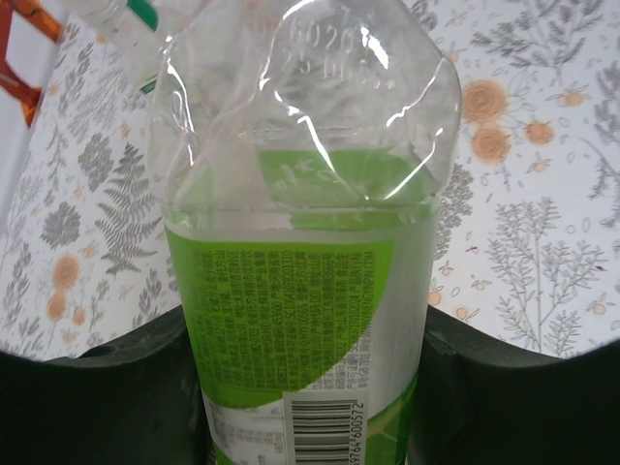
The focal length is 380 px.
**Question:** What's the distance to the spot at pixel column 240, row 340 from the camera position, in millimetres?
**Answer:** 70 mm

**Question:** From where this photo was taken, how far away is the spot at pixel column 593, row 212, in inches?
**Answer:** 11.6 in

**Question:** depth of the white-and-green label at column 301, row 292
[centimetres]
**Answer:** 6.4 cm

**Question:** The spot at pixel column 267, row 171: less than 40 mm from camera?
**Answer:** No

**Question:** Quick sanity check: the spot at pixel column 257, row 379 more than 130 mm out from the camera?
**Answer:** No

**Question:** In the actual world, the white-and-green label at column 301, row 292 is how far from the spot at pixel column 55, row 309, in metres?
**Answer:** 0.488 m

